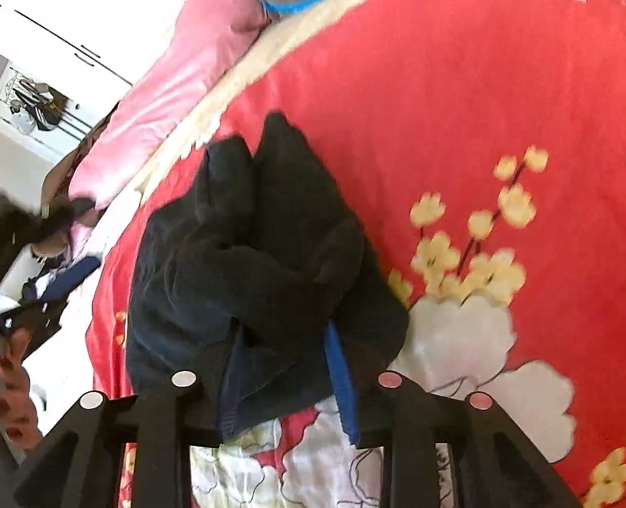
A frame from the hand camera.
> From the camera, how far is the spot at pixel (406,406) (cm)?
7.2
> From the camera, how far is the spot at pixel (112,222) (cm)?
71.4
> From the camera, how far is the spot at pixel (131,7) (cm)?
147.0
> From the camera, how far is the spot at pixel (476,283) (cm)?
14.2
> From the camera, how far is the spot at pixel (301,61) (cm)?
36.2
